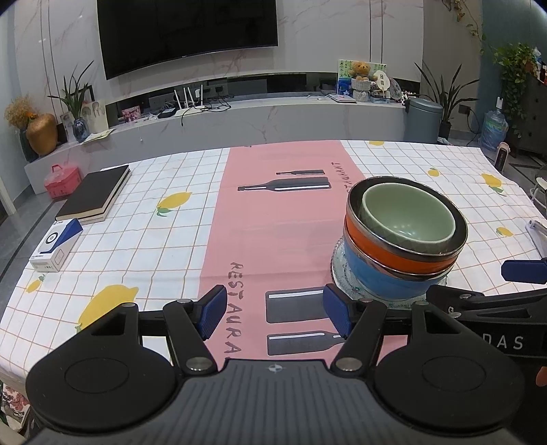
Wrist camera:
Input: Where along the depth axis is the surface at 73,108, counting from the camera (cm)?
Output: 129.8 centimetres
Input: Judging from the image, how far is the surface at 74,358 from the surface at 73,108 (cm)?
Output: 212.0 centimetres
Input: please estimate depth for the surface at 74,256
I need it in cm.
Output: 35.4 centimetres
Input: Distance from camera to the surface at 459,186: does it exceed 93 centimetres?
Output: no
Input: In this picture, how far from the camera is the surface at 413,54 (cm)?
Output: 141.2 centimetres
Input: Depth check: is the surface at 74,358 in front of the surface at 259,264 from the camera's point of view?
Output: yes
